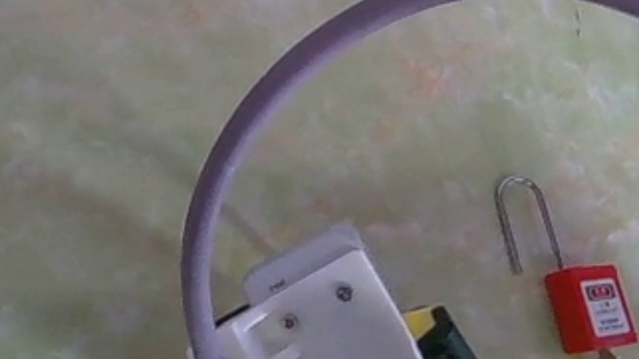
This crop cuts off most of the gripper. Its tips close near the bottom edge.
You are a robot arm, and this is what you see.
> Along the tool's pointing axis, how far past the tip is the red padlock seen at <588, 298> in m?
about 0.257 m
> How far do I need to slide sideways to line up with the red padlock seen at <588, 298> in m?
0.174 m right
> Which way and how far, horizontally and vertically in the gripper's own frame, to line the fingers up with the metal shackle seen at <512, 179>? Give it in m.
0.142 m right, 0.197 m down
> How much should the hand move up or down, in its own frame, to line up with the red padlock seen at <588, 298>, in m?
0.235 m down
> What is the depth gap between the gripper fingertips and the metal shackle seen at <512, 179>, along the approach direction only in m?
about 0.318 m
